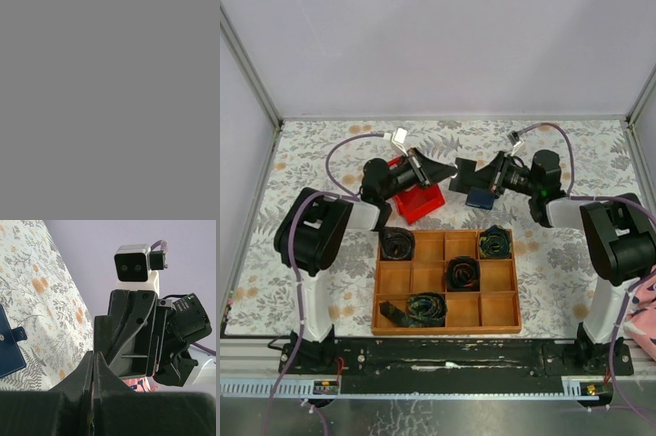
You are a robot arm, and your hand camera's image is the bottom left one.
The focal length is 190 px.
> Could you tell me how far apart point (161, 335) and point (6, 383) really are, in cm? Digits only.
22.1
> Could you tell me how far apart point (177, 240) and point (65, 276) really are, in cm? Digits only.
38.4
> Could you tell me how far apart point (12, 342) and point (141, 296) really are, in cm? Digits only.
19.4
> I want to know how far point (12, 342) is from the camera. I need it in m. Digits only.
0.276
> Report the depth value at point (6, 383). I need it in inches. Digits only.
10.3
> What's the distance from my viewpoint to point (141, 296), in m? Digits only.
0.233
